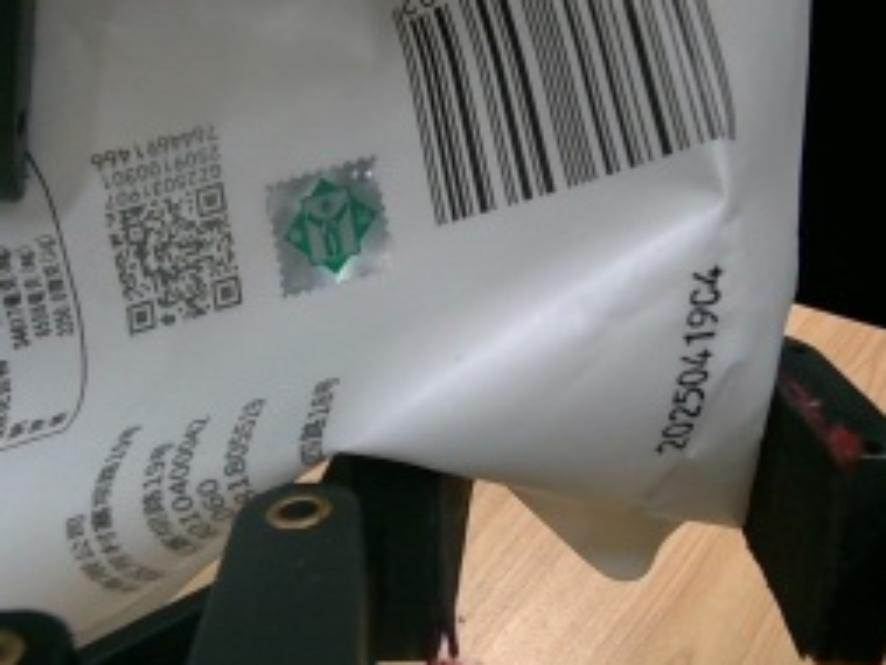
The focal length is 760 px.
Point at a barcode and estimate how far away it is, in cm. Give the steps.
Position in the image: (565, 57)
Opposite edges: (419, 110), (708, 25)
Size in the image = √((708 - 419)² + (110 - 25)²) = 301 px
Actual size ≈ 2.9 cm
Distance = focal length · actual size / size in the image = 760 · 2.9 / 301 = 7.3 cm
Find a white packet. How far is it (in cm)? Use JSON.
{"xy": [397, 232], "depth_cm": 7.8}
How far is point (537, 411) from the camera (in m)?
0.075
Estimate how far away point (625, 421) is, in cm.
7.7
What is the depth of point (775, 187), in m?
0.073
